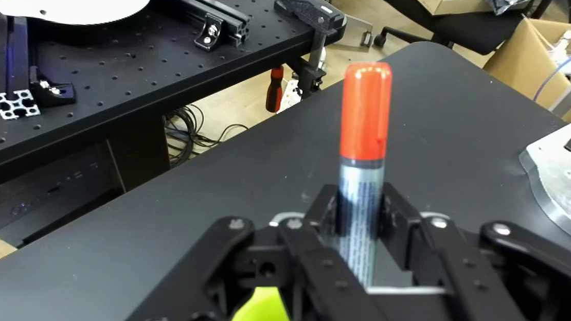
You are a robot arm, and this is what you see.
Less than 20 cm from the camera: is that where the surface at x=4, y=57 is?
Nope
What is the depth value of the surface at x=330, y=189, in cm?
Approx. 15.9 cm
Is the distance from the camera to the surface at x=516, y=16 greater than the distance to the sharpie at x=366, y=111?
Yep
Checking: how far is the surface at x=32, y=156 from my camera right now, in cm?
Approx. 36.0 cm
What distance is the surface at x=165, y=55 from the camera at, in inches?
Approx. 17.7 in
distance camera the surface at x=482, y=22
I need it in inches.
Approx. 55.4 in
